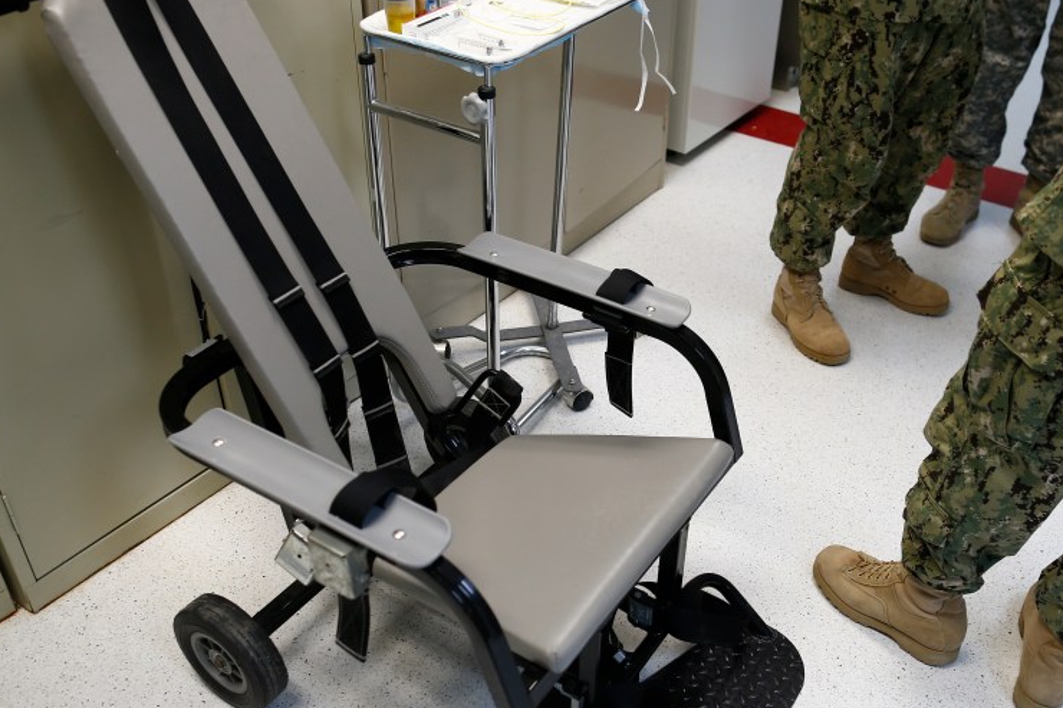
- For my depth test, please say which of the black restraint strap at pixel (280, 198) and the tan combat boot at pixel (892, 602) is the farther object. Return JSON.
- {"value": "tan combat boot"}
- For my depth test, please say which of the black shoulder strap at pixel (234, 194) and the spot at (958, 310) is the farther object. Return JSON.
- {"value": "spot at (958, 310)"}
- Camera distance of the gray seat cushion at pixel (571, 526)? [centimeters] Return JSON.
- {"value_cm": 199.7}
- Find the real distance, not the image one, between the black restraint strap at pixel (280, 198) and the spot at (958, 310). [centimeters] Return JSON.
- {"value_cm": 189.3}
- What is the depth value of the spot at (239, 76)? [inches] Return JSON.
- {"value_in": 79.0}
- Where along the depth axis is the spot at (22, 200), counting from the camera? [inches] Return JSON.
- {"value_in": 81.0}
